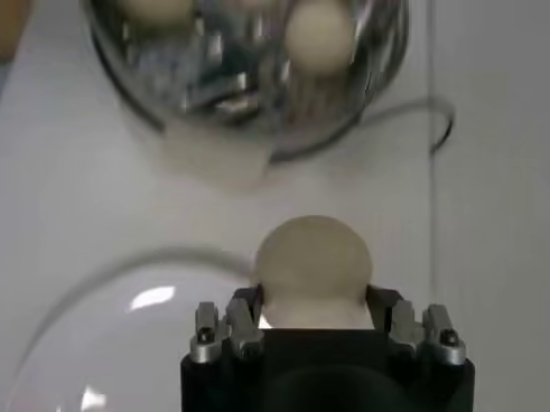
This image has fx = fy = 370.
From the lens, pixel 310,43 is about 35.6 centimeters away.
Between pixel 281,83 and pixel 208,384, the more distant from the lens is pixel 281,83.
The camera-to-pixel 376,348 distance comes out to 15.0 centimeters.
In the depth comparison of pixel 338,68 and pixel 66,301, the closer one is pixel 338,68.
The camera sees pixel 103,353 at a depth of 41.2 centimeters.
